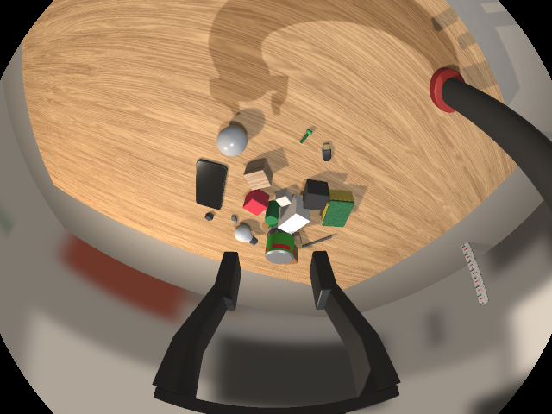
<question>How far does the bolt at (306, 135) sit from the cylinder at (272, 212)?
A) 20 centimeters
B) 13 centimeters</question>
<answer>A</answer>
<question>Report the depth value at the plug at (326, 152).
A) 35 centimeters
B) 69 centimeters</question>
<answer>A</answer>
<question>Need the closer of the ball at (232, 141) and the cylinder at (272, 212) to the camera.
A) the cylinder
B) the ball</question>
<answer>B</answer>
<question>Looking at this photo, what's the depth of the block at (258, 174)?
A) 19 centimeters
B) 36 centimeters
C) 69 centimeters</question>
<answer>B</answer>
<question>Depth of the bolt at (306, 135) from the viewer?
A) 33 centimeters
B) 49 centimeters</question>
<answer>A</answer>
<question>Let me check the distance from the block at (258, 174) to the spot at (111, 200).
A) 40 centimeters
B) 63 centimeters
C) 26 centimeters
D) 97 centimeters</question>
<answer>B</answer>
